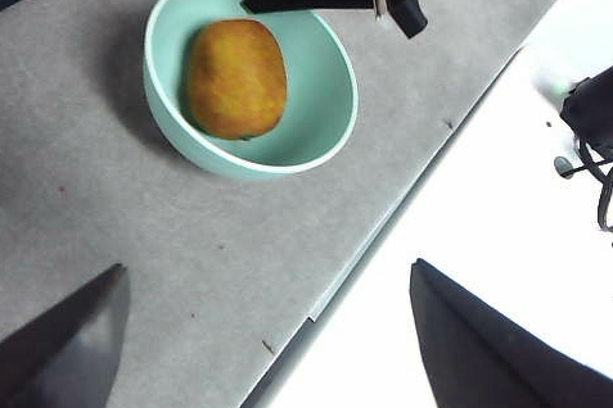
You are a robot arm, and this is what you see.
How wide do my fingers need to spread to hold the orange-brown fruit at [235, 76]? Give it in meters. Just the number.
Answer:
0.060
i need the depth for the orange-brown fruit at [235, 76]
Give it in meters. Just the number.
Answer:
0.321
